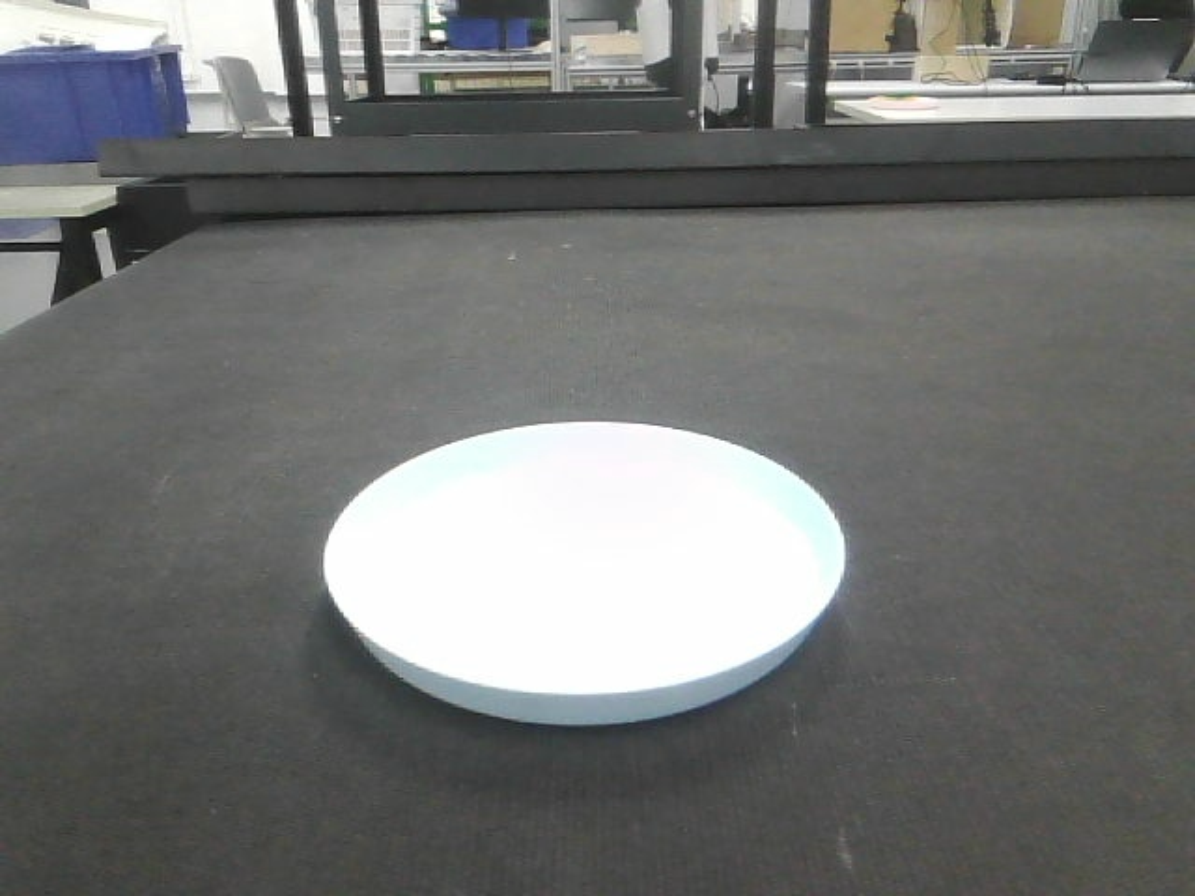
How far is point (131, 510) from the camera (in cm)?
40.3
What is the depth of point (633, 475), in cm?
41.2
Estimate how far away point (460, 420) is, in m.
0.482
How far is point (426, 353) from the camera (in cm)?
58.3
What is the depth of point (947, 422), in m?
0.475
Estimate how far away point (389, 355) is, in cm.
58.3
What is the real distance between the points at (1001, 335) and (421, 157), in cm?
64.1
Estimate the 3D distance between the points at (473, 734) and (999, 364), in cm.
42.4
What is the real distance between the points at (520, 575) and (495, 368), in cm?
24.0
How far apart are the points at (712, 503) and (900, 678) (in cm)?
11.9
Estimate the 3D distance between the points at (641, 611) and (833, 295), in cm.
43.5
